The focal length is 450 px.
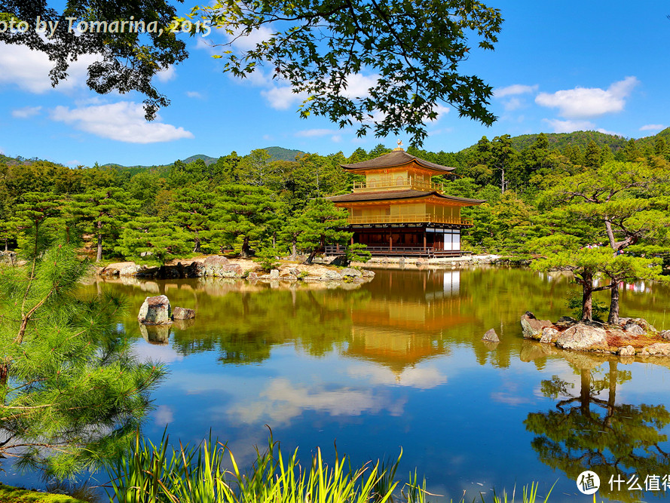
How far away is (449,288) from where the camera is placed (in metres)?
17.1

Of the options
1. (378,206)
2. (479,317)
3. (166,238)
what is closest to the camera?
(479,317)

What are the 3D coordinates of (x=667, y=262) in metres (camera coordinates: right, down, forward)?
(14.35, 0.46, 19.53)

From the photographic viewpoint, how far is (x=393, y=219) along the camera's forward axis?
2946 centimetres

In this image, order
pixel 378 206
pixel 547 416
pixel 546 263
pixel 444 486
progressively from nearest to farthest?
pixel 444 486 < pixel 547 416 < pixel 546 263 < pixel 378 206

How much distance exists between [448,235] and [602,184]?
845 inches

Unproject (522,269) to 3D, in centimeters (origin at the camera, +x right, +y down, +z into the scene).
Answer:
(1031, 100, 2472)

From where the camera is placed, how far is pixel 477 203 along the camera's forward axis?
31761 mm

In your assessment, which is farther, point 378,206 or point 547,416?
point 378,206

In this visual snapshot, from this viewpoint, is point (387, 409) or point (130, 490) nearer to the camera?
point (130, 490)

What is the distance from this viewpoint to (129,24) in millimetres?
4370

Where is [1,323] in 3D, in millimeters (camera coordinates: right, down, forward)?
(-2256, 489, 2983)

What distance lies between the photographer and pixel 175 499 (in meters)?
2.45

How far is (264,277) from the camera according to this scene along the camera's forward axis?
2014 centimetres

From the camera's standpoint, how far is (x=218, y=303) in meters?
13.4

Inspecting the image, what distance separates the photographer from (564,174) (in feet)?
147

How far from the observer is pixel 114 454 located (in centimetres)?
306

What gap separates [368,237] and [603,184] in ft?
72.8

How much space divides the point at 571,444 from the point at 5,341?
5.16m

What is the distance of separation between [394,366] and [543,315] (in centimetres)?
569

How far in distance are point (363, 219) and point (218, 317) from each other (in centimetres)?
2024

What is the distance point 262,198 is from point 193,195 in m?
4.93

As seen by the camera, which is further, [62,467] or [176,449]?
[176,449]
